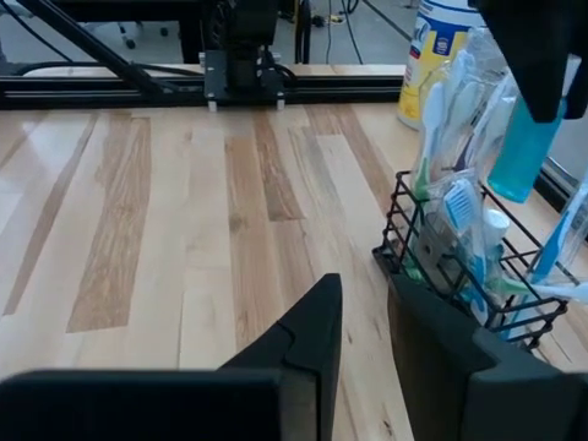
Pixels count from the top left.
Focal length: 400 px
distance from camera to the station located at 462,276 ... 270 mm
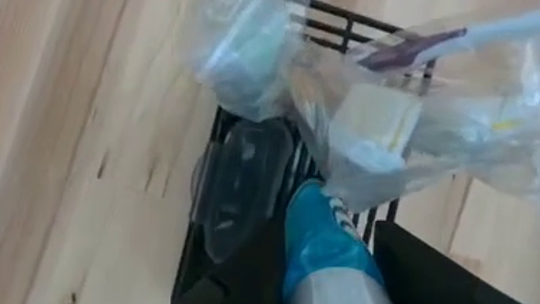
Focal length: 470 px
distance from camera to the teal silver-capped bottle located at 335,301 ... 70 mm
